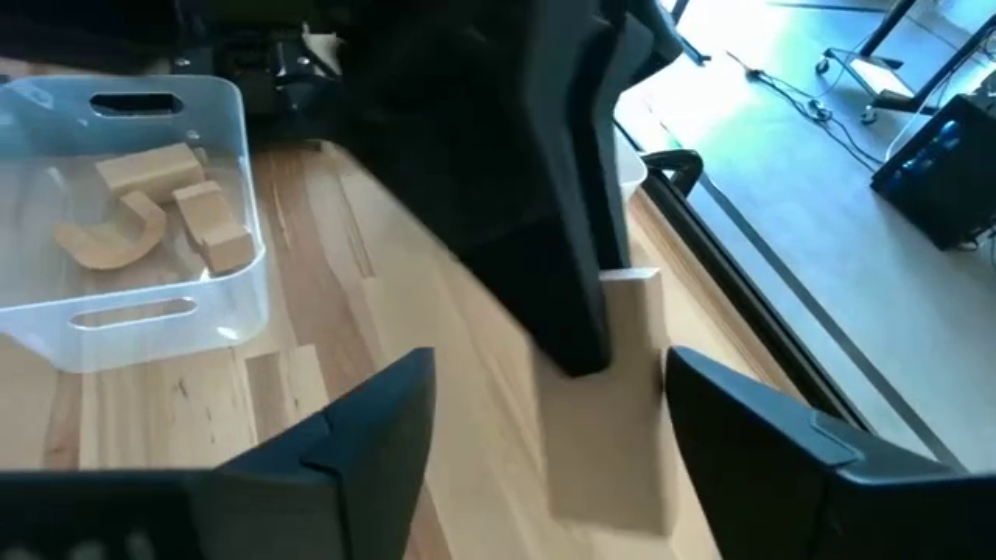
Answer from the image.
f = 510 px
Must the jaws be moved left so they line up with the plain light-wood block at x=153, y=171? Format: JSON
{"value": true}
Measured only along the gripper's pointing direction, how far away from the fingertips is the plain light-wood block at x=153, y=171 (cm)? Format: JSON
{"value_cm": 27.7}
